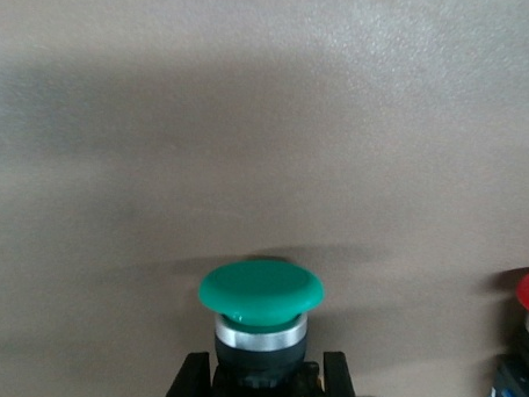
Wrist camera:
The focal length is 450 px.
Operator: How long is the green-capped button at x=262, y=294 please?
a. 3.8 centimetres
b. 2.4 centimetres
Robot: a.
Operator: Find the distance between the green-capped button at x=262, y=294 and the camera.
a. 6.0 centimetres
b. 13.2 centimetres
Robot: b.
